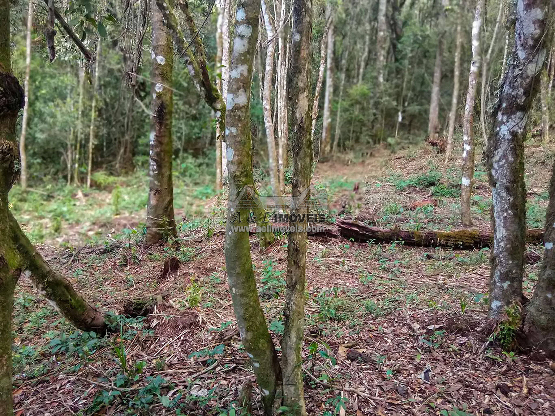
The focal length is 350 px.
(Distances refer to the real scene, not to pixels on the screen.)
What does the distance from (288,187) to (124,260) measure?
15.8ft

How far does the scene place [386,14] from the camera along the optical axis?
60.6ft

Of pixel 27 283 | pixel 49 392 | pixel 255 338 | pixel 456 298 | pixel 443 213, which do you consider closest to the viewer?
pixel 255 338

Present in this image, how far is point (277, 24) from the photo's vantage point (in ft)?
20.7

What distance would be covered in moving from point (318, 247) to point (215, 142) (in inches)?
549

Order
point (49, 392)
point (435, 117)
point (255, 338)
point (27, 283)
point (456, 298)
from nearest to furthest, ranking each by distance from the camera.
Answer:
point (255, 338), point (49, 392), point (456, 298), point (27, 283), point (435, 117)

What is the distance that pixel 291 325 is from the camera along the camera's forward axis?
252 cm

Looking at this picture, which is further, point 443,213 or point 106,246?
point 443,213

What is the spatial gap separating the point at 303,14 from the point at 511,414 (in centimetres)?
336

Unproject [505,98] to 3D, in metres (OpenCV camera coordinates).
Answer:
(2.06, -0.99, 3.21)

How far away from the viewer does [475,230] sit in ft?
20.7

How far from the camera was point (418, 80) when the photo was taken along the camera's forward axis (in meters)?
19.2

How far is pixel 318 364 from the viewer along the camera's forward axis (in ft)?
10.4

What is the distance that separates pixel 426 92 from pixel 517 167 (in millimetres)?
18200

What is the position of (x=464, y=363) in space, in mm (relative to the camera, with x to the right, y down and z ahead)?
(1727, 1438, 3279)

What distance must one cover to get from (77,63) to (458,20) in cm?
1472

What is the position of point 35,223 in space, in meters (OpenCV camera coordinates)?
(-7.23, 0.45, 10.58)

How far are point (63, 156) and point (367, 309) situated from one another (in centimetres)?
1623

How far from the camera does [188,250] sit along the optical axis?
241 inches

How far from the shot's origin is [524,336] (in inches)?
130

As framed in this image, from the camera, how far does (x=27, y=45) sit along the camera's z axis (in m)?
12.0

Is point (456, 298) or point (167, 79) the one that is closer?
point (456, 298)

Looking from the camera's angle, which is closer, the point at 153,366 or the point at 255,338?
the point at 255,338
